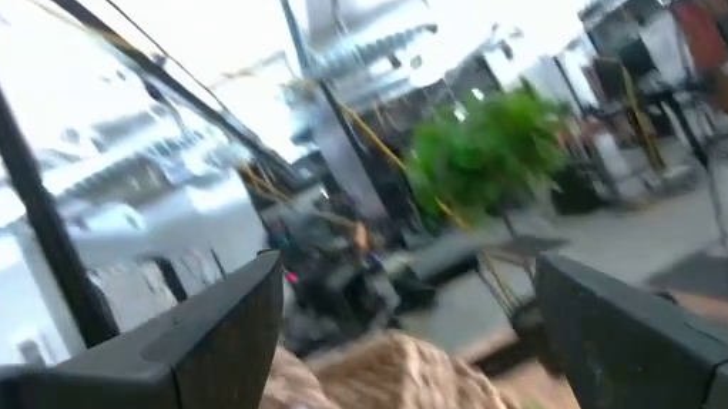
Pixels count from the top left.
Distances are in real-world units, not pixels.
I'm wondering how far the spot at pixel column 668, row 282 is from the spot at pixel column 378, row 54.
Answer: 3.3 m
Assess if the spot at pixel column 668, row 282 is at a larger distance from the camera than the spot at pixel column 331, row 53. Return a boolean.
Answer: False
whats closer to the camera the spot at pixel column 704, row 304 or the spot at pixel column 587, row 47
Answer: That's the spot at pixel column 704, row 304.
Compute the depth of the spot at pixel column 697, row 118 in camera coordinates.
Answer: Estimated at 4.4 m.
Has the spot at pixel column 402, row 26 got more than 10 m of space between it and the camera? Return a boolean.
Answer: False
